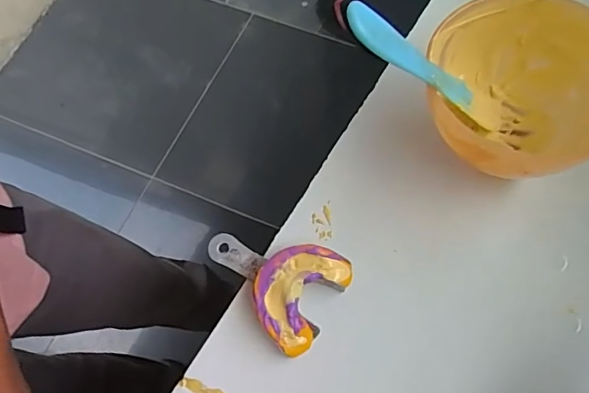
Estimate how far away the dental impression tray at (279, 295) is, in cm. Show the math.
Edges: (219, 234), (307, 350)
Physical size: about 9.7 cm
Size in pixels = sqrt((307 - 219)^2 + (350 - 234)^2) = 146 px
Focal length: about 500 px
Depth = focal length * physical size / size in pixels = 500 * 9.7 / 146 = 33.2 cm
